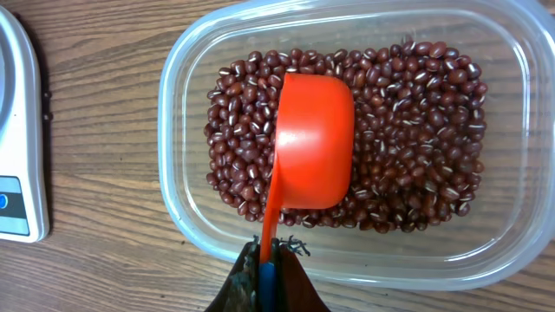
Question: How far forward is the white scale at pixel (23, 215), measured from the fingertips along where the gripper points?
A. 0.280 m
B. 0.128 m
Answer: B.

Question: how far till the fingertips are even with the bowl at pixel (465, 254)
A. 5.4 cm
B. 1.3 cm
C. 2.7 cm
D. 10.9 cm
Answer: A.

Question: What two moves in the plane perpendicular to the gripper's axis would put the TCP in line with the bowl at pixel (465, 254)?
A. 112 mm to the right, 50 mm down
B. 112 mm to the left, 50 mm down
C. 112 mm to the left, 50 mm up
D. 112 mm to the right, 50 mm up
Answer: A.

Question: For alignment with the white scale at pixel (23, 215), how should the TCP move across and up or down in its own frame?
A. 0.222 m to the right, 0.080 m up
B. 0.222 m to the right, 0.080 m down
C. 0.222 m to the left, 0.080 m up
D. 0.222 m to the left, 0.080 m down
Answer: D.

